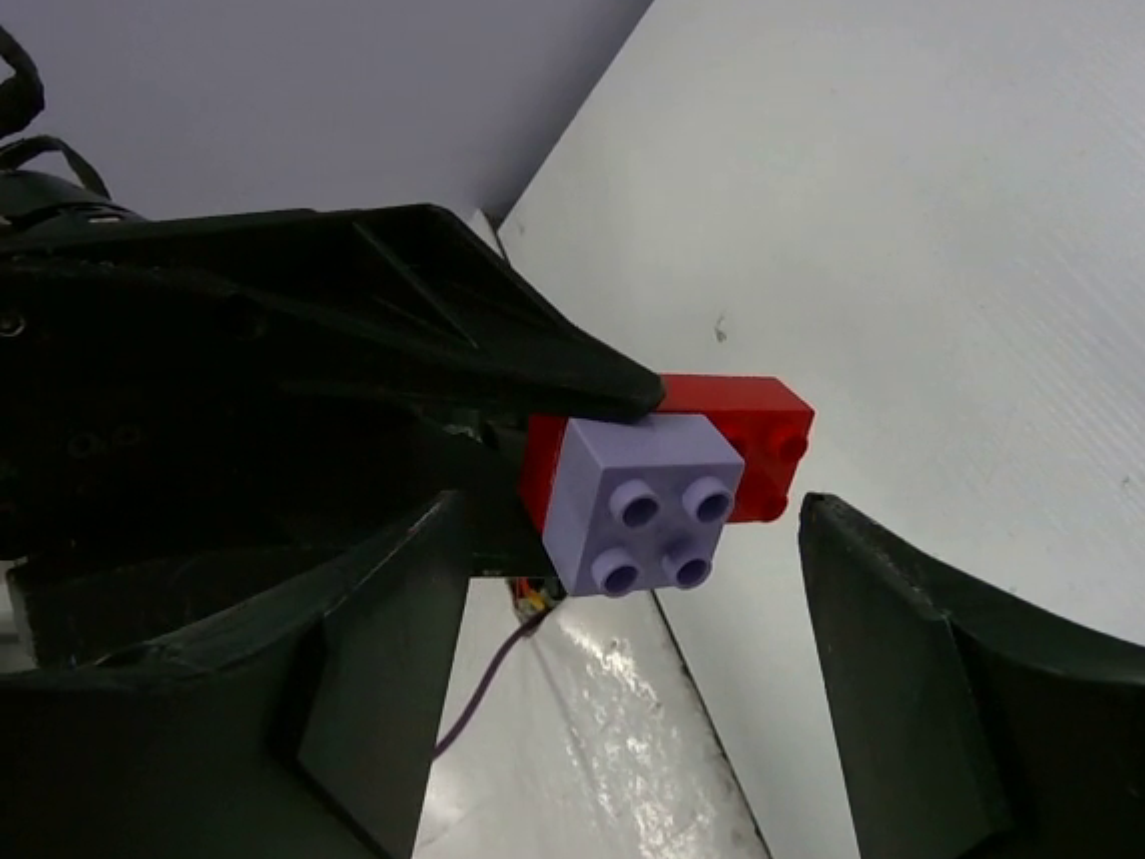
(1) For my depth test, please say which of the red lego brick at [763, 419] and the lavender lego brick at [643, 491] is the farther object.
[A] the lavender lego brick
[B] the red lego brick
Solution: [B] the red lego brick
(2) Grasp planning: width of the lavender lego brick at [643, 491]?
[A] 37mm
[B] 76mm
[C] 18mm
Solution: [A] 37mm
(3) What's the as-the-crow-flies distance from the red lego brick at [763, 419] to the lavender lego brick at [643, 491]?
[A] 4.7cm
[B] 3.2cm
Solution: [A] 4.7cm
